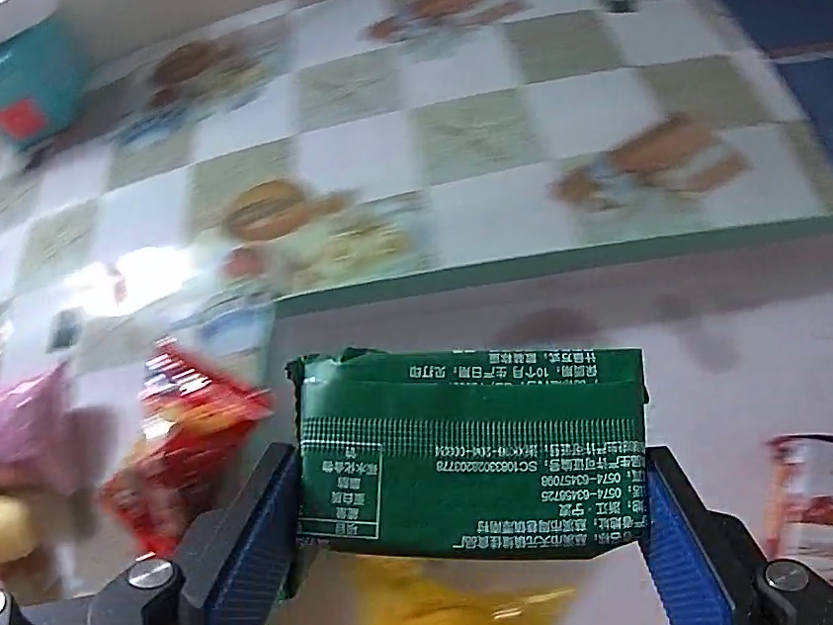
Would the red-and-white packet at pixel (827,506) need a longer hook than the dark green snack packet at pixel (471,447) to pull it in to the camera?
yes
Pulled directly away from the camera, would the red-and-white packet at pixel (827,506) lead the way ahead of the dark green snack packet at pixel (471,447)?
yes
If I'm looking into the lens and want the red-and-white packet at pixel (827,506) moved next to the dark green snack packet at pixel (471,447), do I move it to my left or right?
right
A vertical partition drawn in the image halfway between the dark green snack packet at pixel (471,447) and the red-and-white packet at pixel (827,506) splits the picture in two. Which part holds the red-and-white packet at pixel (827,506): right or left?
right
